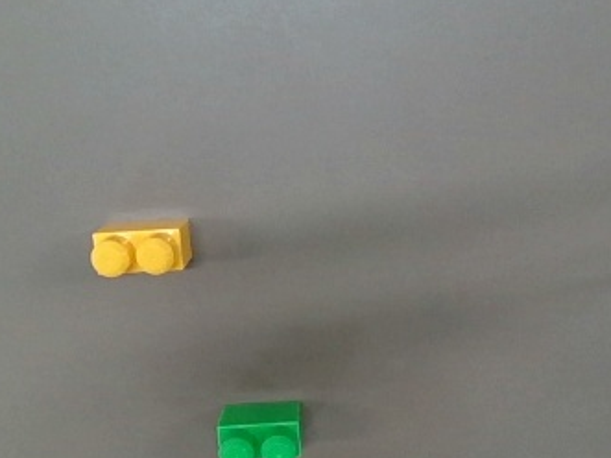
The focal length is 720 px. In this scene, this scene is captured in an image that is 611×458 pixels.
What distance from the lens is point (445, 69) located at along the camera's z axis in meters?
0.517

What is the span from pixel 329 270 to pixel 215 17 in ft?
0.665

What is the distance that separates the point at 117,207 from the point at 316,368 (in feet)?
0.650

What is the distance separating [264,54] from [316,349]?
0.749ft

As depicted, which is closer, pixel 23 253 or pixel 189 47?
pixel 189 47

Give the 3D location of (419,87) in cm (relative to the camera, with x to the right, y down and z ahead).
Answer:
(8.3, -10.2, 52.1)

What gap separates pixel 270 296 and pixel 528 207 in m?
0.208

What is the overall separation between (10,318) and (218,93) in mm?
241

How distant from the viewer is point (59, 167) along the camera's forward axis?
536 millimetres

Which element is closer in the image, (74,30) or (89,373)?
(74,30)

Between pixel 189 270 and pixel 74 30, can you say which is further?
pixel 189 270

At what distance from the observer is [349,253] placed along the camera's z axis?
547 millimetres

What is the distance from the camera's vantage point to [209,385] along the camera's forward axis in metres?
0.571

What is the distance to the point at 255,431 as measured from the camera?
53.5cm

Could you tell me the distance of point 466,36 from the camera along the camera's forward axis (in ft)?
1.682

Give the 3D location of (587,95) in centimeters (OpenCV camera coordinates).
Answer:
(20.7, -9.8, 52.0)

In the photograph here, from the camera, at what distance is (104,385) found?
1.878 ft

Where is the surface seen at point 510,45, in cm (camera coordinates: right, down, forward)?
(14.7, -13.2, 51.4)

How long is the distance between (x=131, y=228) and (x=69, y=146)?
3.01 inches

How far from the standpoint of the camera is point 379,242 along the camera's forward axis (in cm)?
54.5

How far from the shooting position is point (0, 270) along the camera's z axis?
1.814ft
